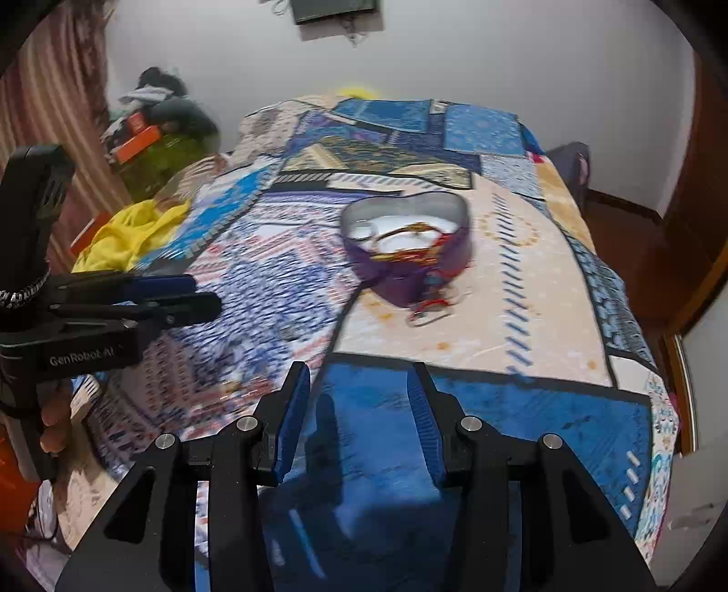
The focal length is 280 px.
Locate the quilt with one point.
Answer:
(428, 310)

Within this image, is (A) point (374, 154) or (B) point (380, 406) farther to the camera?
(A) point (374, 154)

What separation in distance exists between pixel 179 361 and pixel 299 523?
132mm

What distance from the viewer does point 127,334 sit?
8.8 cm

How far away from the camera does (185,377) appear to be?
0.159 metres

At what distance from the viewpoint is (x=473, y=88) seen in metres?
0.963

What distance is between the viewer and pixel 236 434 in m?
0.069

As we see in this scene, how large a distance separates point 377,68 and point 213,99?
99.0 centimetres

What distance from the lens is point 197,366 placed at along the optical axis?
0.166 m

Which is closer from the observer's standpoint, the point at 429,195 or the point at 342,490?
the point at 342,490

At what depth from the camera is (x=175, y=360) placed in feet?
0.535

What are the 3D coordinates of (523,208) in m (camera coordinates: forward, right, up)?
(0.235, 0.169, 0.093)

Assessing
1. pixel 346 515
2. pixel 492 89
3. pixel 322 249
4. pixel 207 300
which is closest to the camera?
pixel 346 515

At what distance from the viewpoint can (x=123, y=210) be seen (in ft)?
1.755

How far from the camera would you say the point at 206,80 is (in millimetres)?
1108

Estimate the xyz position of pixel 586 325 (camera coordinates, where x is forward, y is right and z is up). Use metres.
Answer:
(0.131, 0.145, -0.015)

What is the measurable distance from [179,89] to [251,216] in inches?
67.62

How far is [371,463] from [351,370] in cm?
5.1
